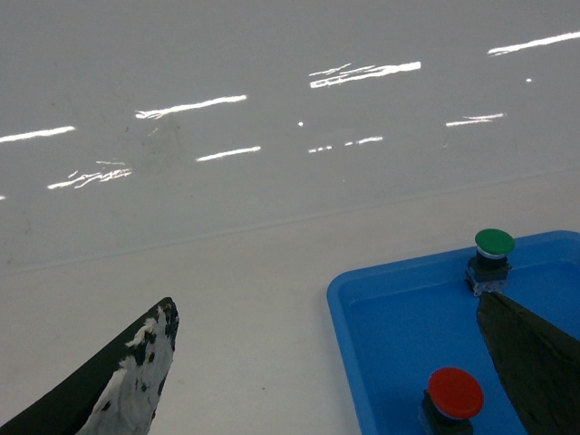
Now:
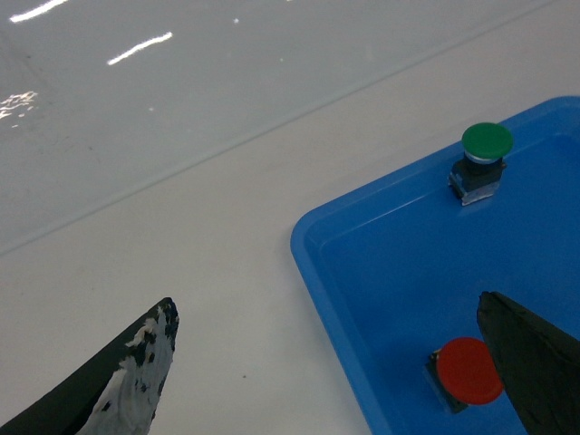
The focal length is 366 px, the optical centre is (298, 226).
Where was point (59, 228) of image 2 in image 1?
[143, 250]
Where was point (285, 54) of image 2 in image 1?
[352, 163]
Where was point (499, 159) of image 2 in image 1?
[504, 257]
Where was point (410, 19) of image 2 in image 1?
[451, 159]
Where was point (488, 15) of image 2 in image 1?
[515, 169]
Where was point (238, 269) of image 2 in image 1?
[279, 307]
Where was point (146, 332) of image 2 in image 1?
on the gripper
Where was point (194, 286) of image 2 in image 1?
[239, 312]
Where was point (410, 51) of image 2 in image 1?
[449, 182]
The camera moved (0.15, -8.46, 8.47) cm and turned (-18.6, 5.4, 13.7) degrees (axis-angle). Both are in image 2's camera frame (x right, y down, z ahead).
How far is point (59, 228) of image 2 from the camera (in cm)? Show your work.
In image 1: (143, 250)
Lens distortion: small
Corrected for the turn = (143, 250) rotated by (18.6, -5.4, -13.7) degrees = (94, 172)
Disparity in y = 172 - 228 = -56 px
Pixels from centre = 172 - 226 = -54 px
Depth = (focal length × move down - pixels from centre × move ahead) / disparity = (366 × (-8.46) - (-54) × 8.47) / (-56) = (-3096.36 - (-457.38)) / (-56) = -2638.98 / (-56) = 47.1 cm
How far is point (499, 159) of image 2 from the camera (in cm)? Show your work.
In image 1: (504, 257)
Lens distortion: small
Corrected for the turn = (504, 257) rotated by (18.6, -5.4, -13.7) degrees = (456, 92)
Disparity in y = 92 - 159 = -67 px
Pixels from centre = 92 - 226 = -134 px
Depth = (focal length × move down - pixels from centre × move ahead) / disparity = (366 × (-8.46) - (-134) × 8.47) / (-67) = (-3096.36 - (-1134.98)) / (-67) = -1961.38 / (-67) = 29.3 cm
